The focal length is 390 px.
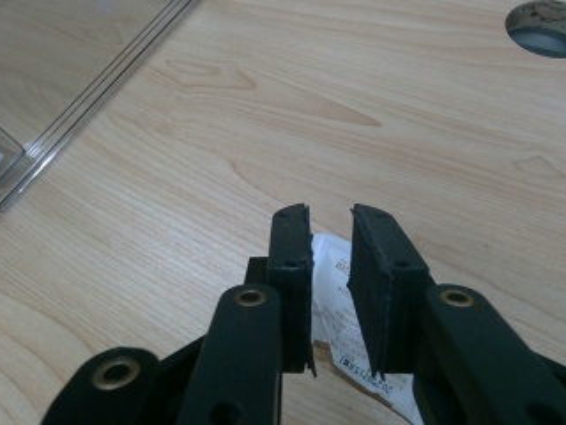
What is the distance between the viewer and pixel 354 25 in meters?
0.226

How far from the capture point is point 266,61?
0.220 meters

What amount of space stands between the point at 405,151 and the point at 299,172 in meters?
0.051

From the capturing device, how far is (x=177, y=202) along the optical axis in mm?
181

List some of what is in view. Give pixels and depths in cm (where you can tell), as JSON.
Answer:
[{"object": "clear plastic box", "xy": [55, 98]}, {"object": "white sachet", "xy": [336, 293], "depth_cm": 13.1}, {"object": "wooden table", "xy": [453, 151], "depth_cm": 17.6}]

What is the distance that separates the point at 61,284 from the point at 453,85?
0.686 ft

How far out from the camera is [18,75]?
0.787ft

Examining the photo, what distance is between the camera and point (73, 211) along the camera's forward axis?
186 mm

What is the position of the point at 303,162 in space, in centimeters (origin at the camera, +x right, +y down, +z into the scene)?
(1.0, -2.4, 18.3)

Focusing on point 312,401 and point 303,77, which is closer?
point 312,401

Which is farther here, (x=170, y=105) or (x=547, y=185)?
(x=170, y=105)

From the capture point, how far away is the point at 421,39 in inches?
8.41

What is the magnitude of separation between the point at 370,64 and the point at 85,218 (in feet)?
0.543

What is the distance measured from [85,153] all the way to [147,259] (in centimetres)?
7.5

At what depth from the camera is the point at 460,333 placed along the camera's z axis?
0.061 metres

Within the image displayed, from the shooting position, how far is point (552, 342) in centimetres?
13.3

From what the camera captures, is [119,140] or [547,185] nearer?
[547,185]

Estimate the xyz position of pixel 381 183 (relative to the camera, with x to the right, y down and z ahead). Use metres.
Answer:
(0.044, -0.013, 0.173)
